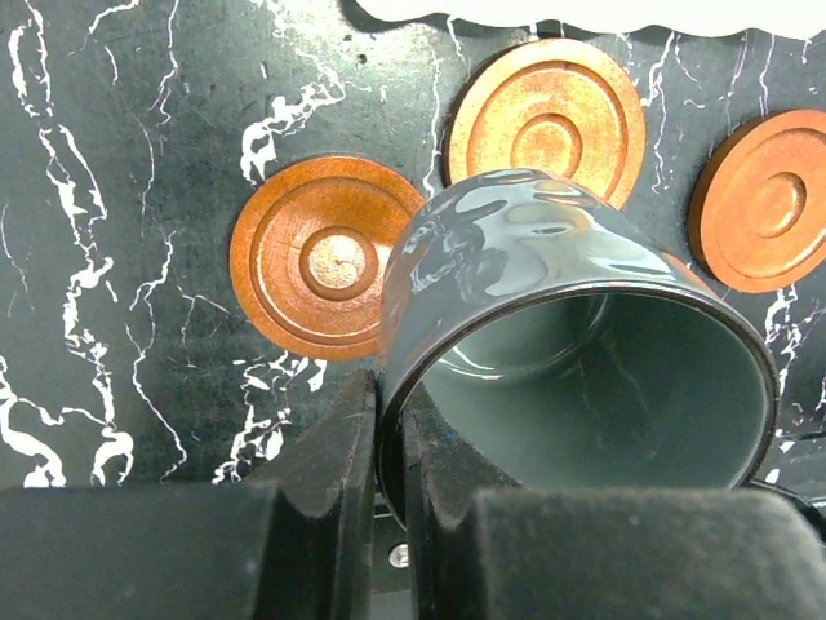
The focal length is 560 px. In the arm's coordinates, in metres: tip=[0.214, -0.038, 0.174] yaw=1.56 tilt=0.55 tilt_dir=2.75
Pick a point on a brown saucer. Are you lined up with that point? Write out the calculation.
Brown saucer: pixel (327, 213)
Going straight down, the gripper lands at: (327, 244)
Error right in the picture: about 0.001 m
Error up in the picture: about 0.016 m
Picture right, in the arm's axes = (cos(yaw), sin(yaw)) = (cos(1.56), sin(1.56)) = (0.011, 1.000)
Picture up, in the arm's axes = (-sin(yaw), cos(yaw)) = (-1.000, 0.011)
Move = error right * picture right + error up * picture up = 0.001 * (0.011, 1.000) + 0.016 * (-1.000, 0.011) = (-0.016, 0.001) m
Target = tip + move = (0.214, -0.038) + (-0.016, 0.001) = (0.198, -0.037) m
Distance to move = sqrt((-0.016)^2 + 0.001^2) = 0.016 m
Lined up (within 0.02 m)? 0.016 < 0.02, so yes
